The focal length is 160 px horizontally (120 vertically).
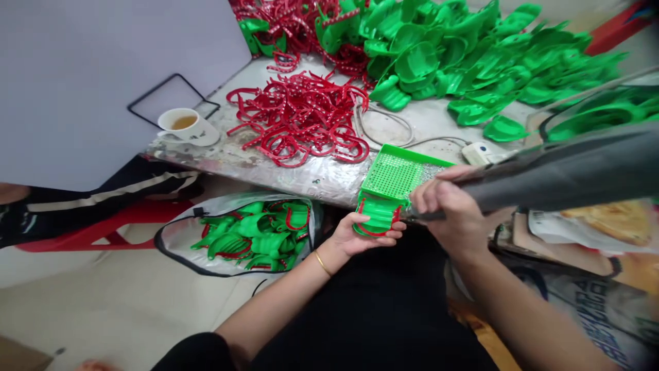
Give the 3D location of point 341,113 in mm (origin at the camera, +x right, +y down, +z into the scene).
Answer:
(19, -216, 373)

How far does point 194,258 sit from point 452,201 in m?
0.575

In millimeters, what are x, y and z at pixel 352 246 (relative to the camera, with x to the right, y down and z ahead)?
(34, 147, 287)

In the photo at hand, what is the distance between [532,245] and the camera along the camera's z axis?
0.320m

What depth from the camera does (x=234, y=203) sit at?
18.22 inches

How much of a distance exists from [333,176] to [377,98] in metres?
0.307

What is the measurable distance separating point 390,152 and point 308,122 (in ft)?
0.699

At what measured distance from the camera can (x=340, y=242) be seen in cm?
29.3

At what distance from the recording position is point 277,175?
0.359 m

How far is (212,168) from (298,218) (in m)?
0.267

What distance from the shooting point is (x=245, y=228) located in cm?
45.5

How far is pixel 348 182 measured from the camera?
1.164 ft

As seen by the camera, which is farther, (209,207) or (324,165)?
(209,207)

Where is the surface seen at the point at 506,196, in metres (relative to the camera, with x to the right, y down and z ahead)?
(0.123, 0.011, 0.115)

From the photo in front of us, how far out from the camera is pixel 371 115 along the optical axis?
17.10 inches

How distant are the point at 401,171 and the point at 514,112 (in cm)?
46.6

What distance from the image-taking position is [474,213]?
13.0 centimetres

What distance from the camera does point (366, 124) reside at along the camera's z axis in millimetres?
423

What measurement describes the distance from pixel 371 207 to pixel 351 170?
11.9cm
